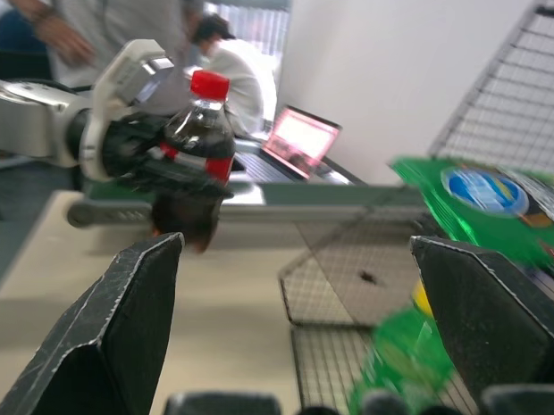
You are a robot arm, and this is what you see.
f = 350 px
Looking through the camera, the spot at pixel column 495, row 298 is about 0.070 m away.
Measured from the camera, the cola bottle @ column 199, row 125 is 0.296 m away.
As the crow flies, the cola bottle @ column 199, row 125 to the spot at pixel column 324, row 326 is 0.265 m.
